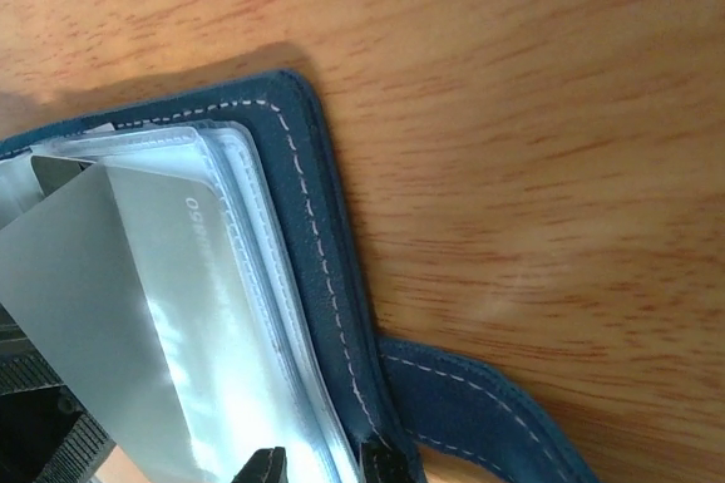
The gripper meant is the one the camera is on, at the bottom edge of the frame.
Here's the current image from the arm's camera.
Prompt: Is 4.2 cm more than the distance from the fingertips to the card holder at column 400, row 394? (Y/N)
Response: Y

